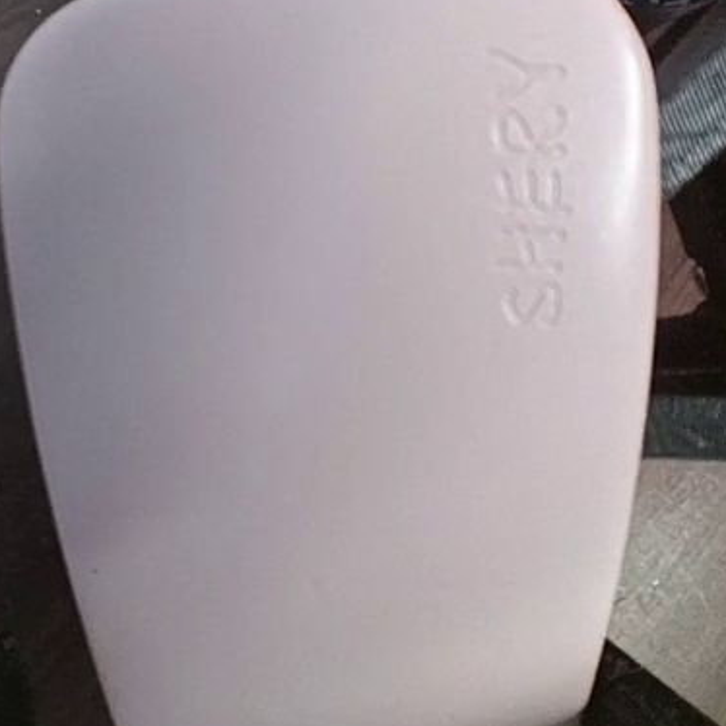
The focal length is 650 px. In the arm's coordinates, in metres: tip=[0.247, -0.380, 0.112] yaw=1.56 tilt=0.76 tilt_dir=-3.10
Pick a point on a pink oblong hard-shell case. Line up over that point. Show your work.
Pink oblong hard-shell case: pixel (330, 198)
Spot straight below the gripper: (291, 678)
Error right in the image ~ 0.005 m
Error up in the image ~ 0.050 m
Image right, in the arm's axes = (cos(yaw), sin(yaw)) = (cos(1.56), sin(1.56)) = (0.011, 1.000)
Image up, in the arm's axes = (-sin(yaw), cos(yaw)) = (-1.000, 0.011)
Move = error right * image right + error up * image up = 0.005 * (0.011, 1.000) + 0.050 * (-1.000, 0.011) = (-0.050, 0.006) m
Goal = tip + move = (0.247, -0.380) + (-0.050, 0.006) = (0.197, -0.374) m
Distance to move = sqrt((-0.050)**2 + 0.006**2) = 0.050 m
Lined up to begin with (within 0.02 m)? 0.050 >= 0.02, so no
